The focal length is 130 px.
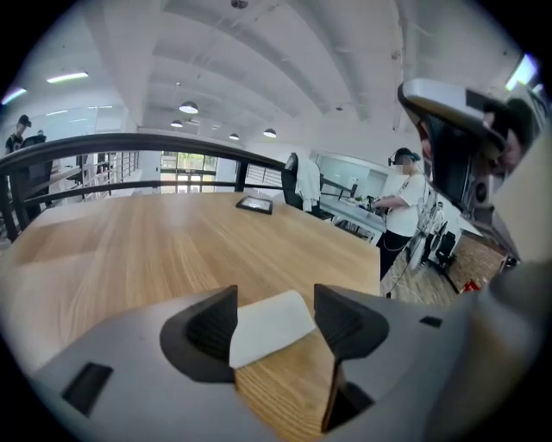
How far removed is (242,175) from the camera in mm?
874

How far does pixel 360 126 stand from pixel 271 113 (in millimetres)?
3632

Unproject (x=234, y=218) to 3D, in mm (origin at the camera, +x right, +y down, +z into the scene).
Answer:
(-138, -10, 425)

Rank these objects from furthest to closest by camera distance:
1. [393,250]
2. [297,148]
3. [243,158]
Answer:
[297,148] > [393,250] > [243,158]

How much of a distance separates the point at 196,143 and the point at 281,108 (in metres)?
5.379

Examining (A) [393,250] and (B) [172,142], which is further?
(A) [393,250]

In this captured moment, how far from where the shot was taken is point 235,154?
0.752 meters

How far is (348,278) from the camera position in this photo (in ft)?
0.887

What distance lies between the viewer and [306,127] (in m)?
4.473

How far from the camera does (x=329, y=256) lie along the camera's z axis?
1.121 feet

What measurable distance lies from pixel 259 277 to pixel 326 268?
164mm

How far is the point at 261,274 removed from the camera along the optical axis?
0.758 ft

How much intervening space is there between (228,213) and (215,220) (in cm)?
7.8

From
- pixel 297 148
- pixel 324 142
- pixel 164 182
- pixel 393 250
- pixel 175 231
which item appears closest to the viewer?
pixel 175 231

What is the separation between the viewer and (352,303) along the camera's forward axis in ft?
0.180

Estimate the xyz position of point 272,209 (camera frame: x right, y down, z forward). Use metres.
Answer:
(-0.015, -0.057, 0.585)

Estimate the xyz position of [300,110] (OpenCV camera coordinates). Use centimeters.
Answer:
(99.2, -437.2, 417.1)

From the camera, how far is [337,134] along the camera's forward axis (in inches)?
153.61

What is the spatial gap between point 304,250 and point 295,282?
12.7cm

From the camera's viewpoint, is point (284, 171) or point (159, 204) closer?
point (159, 204)

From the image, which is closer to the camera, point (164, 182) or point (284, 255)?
point (284, 255)

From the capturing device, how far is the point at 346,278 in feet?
0.882

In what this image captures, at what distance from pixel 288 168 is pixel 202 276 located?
0.936m
